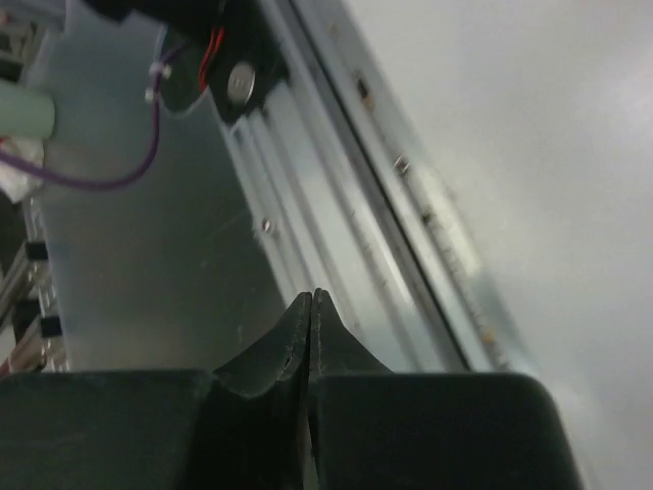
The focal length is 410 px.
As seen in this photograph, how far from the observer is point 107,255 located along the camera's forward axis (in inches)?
17.75

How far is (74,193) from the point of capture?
512mm

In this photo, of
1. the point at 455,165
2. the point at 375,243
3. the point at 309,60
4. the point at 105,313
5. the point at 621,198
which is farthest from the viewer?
the point at 105,313

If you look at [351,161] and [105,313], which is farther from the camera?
[105,313]

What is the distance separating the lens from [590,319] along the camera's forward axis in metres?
0.166

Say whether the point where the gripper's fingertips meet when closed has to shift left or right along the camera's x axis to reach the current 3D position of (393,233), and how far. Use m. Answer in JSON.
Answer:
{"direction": "right", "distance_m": 0.041}

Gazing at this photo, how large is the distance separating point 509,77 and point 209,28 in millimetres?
229

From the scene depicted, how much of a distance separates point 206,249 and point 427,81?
21.4cm

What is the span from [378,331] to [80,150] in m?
0.465

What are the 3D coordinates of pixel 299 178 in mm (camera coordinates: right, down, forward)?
(-19, -46, 266)

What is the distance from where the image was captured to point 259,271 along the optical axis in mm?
292

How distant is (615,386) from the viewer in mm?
160

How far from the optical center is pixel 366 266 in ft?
0.766

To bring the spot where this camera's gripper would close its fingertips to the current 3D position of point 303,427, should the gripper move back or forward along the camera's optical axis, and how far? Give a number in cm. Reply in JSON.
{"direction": "back", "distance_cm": 9.9}

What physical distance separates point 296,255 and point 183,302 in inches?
5.71

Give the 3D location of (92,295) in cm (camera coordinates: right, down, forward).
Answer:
(-28.3, 5.7, 47.9)

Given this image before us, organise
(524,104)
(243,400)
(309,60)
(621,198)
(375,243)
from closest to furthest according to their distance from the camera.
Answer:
(243,400) → (621,198) → (524,104) → (375,243) → (309,60)

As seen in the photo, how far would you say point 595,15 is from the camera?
0.539ft

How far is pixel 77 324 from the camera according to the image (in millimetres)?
508

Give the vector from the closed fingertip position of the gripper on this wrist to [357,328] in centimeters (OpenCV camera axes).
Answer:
(2.2, 2.8, 8.8)

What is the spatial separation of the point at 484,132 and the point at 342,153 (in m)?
0.085

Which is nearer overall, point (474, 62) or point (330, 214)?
point (474, 62)

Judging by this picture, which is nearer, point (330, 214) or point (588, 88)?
point (588, 88)

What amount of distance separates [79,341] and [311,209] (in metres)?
0.414

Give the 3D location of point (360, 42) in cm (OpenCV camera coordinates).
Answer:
(1.9, -12.1, 23.7)

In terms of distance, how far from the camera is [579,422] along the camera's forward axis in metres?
0.168

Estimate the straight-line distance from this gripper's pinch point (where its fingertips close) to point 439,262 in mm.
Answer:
85
